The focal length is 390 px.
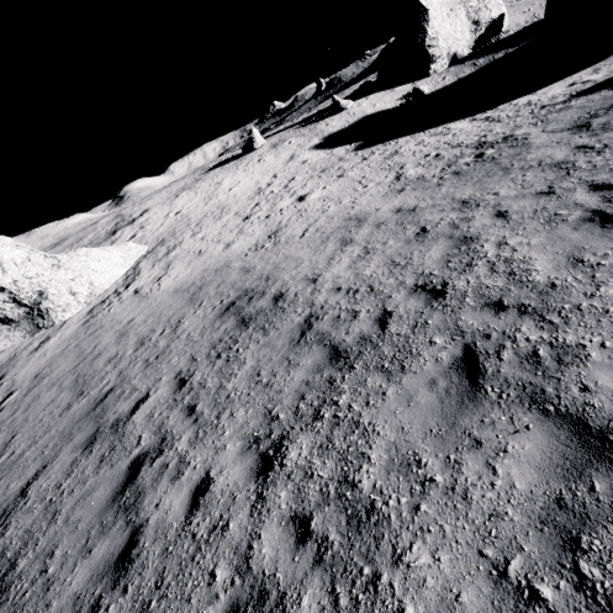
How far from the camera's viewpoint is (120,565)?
206 inches

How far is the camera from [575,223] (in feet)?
22.4

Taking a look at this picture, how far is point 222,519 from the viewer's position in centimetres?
498

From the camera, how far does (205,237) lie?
837 inches

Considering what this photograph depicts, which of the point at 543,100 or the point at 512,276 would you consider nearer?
the point at 512,276

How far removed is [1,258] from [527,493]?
20921 mm

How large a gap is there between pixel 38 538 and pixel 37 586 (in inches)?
44.6

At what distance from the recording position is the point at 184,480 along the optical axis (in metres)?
6.05

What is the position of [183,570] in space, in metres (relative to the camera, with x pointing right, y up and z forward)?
(-1.43, -3.08, 4.62)

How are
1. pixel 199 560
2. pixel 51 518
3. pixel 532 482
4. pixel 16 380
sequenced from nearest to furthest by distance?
pixel 532 482 → pixel 199 560 → pixel 51 518 → pixel 16 380

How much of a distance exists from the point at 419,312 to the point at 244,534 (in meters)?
4.31

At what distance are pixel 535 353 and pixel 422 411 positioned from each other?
1.56 m

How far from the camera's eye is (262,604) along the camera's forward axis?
3.78 metres

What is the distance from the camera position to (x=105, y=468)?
750 cm

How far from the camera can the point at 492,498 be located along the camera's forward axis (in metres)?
3.48

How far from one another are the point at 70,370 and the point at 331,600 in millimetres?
12670

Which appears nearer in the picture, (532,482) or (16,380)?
(532,482)

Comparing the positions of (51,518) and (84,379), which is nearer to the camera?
(51,518)

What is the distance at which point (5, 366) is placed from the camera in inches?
666

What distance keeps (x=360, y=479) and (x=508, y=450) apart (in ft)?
5.37

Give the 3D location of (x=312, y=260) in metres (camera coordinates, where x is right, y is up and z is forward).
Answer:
(0.22, 1.36, 11.98)

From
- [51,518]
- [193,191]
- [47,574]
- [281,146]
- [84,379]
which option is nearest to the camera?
[47,574]

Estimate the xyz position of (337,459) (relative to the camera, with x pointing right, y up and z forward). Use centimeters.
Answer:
(40, -192, 487)
